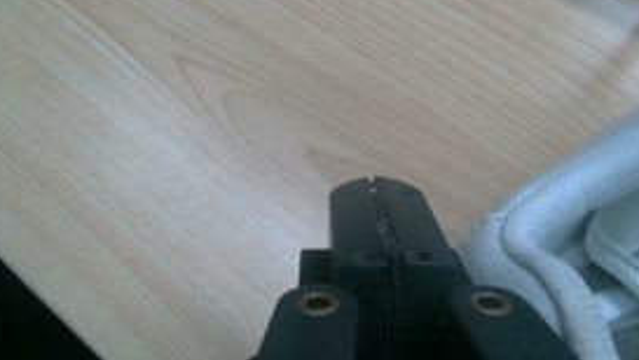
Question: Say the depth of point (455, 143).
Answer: approximately 20.6 centimetres

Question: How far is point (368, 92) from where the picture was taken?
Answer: approximately 21.6 centimetres

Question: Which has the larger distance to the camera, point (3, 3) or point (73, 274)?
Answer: point (3, 3)

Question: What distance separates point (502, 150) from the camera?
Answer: approximately 20.6 centimetres

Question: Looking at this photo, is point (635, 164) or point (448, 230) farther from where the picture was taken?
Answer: point (448, 230)

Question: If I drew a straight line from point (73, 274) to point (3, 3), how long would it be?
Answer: approximately 13.6 centimetres

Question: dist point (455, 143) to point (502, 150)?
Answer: approximately 1.9 centimetres

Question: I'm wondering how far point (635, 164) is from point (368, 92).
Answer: approximately 10.6 centimetres

